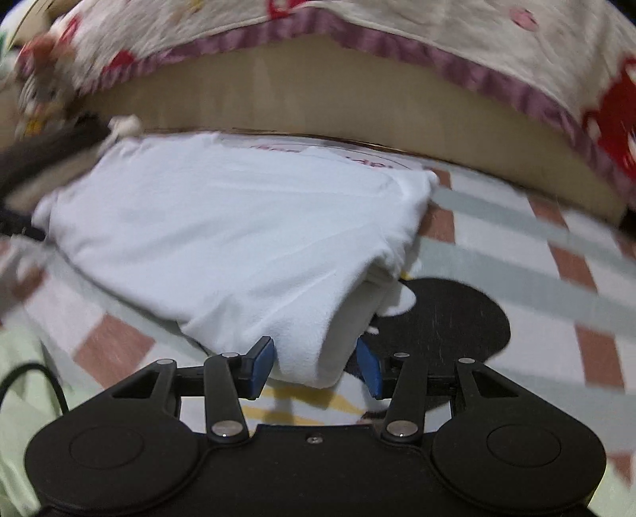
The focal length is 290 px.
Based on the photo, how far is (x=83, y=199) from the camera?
0.35 m

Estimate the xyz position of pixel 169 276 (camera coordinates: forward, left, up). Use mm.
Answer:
(227, 118, -4)

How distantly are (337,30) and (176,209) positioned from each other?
0.35 metres

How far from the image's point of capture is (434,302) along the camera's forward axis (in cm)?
21.2

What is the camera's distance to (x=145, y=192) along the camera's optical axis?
1.121ft

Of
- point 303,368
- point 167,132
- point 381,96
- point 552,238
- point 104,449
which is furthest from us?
point 167,132

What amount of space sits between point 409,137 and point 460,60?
16.6cm

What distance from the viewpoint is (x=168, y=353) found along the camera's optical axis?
0.593ft

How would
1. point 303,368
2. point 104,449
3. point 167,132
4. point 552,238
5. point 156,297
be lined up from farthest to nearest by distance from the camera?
1. point 167,132
2. point 552,238
3. point 156,297
4. point 303,368
5. point 104,449

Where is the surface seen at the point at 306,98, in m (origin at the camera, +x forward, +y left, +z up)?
(0.470, 0.012, 0.307)

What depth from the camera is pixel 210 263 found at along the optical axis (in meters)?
0.24

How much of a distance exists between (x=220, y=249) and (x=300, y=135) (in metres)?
0.36

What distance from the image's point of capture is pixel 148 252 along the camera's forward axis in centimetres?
25.1

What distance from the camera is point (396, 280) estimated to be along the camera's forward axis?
222 millimetres

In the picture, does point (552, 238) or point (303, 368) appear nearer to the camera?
point (303, 368)

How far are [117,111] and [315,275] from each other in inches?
32.16

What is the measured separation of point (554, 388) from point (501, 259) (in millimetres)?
138

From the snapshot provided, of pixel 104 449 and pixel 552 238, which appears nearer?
pixel 104 449

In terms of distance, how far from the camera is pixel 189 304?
7.92 inches

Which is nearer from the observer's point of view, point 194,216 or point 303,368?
point 303,368

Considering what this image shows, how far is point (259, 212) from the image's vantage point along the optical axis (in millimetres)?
286

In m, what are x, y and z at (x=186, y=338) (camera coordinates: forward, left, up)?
(0.192, 0.087, -0.046)

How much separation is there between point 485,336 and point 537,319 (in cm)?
6.1
